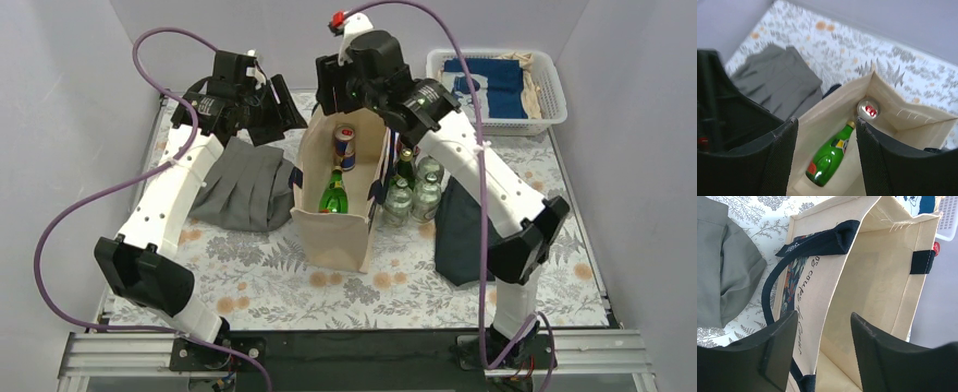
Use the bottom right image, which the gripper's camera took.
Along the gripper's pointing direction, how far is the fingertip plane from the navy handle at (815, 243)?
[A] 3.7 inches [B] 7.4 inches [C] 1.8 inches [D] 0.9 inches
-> [A] 3.7 inches
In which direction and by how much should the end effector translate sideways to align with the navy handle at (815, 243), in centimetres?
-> left 1.0 centimetres
